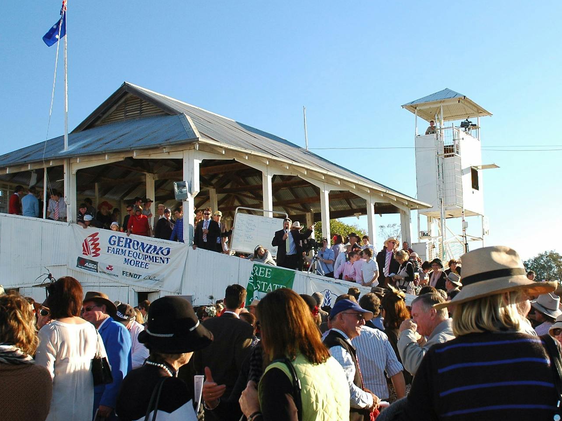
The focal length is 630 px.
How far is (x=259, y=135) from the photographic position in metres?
25.4

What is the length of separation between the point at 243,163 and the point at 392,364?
1455cm

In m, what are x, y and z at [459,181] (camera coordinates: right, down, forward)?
(8.66, -1.40, 30.06)

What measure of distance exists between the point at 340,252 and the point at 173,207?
11499mm

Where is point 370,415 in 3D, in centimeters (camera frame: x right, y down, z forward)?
(59, 136, 416)

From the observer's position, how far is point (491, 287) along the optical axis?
103 inches

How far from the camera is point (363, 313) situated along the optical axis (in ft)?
14.6

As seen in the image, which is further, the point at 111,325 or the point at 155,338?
the point at 111,325

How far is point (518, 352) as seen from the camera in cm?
246

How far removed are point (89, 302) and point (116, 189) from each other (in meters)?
18.5

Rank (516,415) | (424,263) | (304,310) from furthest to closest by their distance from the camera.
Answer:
(424,263)
(304,310)
(516,415)

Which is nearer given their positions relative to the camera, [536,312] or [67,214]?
[536,312]

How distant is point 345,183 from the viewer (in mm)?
21424

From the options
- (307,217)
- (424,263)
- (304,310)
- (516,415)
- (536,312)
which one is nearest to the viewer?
(516,415)

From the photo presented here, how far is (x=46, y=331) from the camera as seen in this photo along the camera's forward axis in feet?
15.0

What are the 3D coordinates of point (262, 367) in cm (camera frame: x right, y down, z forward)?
(-11, 92, 368)

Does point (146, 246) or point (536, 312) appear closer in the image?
point (536, 312)

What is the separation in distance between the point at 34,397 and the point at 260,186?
20.4 metres

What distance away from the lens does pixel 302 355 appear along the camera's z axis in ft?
10.6

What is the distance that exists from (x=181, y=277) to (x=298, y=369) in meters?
13.3

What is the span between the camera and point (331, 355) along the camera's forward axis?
3.73 metres

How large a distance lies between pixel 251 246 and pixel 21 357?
13.0 m

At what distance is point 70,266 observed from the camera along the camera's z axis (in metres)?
17.1
